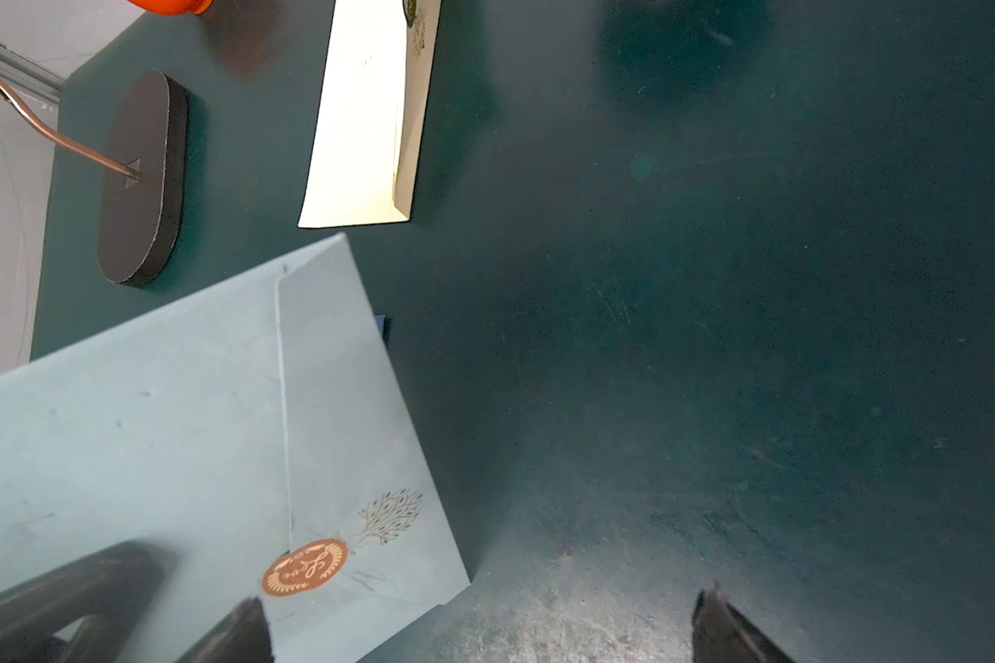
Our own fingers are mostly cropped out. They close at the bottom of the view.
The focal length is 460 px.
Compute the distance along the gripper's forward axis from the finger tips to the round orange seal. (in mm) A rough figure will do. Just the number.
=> 59
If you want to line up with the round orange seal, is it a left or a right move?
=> left
